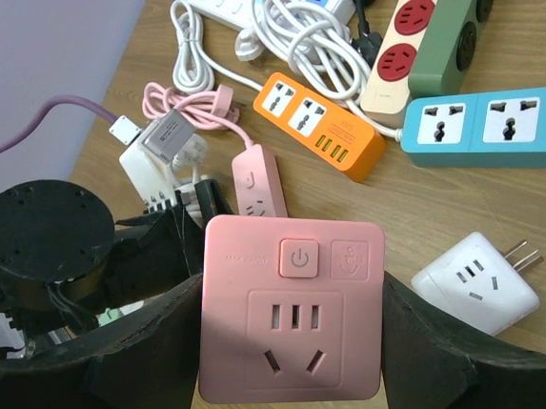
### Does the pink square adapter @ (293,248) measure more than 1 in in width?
yes

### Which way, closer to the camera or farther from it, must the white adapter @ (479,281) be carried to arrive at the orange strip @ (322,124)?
farther

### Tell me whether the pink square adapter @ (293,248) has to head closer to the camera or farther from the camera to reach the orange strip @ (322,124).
farther

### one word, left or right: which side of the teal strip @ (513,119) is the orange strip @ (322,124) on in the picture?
left

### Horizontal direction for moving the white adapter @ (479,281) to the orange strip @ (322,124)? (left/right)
left

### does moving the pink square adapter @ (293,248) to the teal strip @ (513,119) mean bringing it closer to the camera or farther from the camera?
farther

